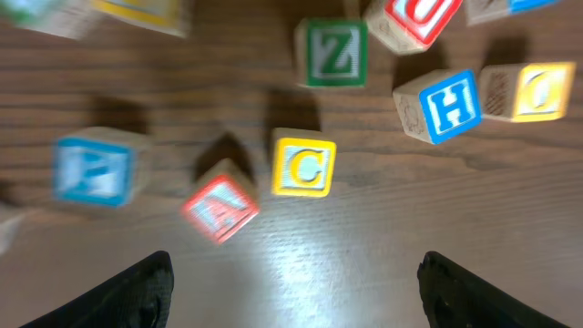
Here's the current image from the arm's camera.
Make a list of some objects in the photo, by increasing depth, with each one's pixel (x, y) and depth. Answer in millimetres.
- blue letter block: [89, 171], 136 mm
- green letter block: [330, 53], 137 mm
- red letter block: [405, 26], 139 mm
- red letter block: [224, 200], 149 mm
- yellow letter block: [303, 161], 149 mm
- blue letter block: [451, 107], 153 mm
- yellow letter block: [529, 92], 156 mm

